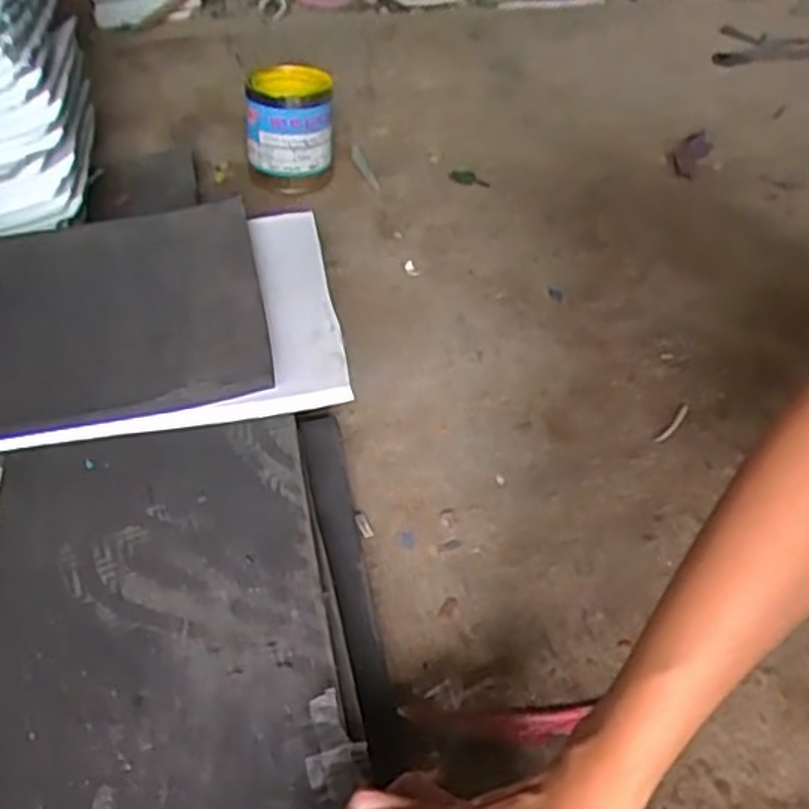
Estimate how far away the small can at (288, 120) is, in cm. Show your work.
Edge pixels: (288, 63), (288, 194)
Actual size ≈ 17.2 cm
Apparent size = 194 - 63 = 131 px
Focal length ≈ 840 px
Depth = focal length · actual size / apparent size = 840 · 17.2 / 131 = 110.3 cm
